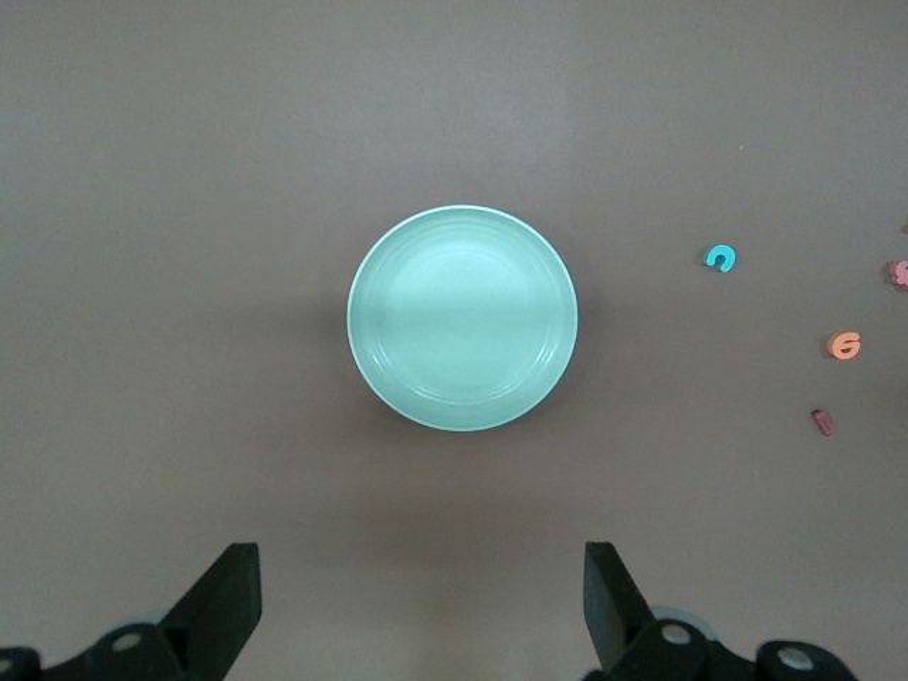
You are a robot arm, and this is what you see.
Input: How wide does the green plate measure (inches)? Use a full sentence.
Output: Measured across, the green plate comes to 7.7 inches.
